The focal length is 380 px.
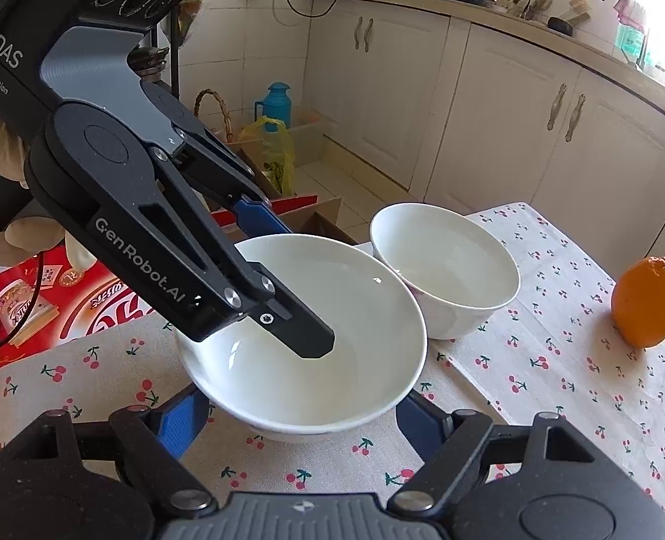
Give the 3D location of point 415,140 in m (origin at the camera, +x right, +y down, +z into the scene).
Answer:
(0.300, -0.464, 1.283)

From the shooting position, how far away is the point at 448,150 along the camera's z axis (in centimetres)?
118.0

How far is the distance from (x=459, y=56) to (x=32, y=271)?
1215 millimetres

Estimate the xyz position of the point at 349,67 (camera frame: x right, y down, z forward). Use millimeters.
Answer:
(82, -841, 1409)

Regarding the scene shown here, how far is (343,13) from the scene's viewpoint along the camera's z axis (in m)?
1.304

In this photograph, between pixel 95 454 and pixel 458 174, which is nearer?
pixel 95 454

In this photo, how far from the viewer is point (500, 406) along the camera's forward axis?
0.727 ft

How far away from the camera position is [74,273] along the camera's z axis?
433 millimetres

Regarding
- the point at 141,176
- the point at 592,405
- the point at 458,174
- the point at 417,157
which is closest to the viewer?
the point at 141,176

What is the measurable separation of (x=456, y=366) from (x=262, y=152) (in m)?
1.127

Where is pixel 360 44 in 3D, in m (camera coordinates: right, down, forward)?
(0.125, -0.898, 1.311)

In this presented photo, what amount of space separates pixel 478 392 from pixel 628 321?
0.202 metres

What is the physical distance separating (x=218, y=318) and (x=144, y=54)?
1.360 metres

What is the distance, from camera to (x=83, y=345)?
0.204 m

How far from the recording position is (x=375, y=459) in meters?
0.186

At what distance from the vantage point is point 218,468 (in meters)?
0.167

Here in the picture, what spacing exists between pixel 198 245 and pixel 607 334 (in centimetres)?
37.0

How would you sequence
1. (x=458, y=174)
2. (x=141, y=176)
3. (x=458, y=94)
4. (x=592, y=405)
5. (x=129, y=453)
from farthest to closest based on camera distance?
1. (x=458, y=174)
2. (x=458, y=94)
3. (x=592, y=405)
4. (x=141, y=176)
5. (x=129, y=453)

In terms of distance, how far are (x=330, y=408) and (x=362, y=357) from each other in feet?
0.092

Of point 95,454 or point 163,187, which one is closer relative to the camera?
point 95,454

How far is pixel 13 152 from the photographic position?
95 mm

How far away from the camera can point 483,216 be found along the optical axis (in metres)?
0.404

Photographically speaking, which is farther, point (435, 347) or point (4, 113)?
point (435, 347)
